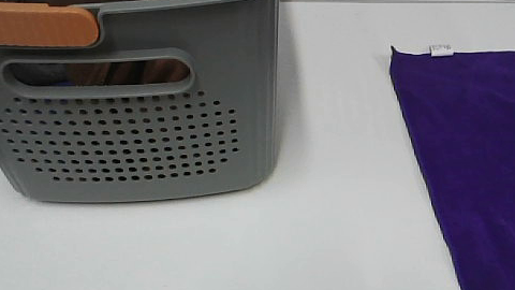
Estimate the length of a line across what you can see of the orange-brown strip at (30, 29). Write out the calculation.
Real size ≈ 2.4 cm
Opposite edges: (30, 46), (32, 3)
Size in the image = √((32 − 30)² + (46 − 3)²) = 43 px
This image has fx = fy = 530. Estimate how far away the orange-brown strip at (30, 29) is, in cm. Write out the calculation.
Depth = focal length × real size ÷ size in the image = 530 × 2.4 ÷ 43 = 29.6 cm
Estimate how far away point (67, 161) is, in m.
0.408
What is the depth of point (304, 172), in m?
0.488
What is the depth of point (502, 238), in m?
0.444
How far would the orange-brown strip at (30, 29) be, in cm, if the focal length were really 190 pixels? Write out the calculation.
Depth = focal length × real size ÷ size in the image = 190 × 2.4 ÷ 43 = 10.6 cm
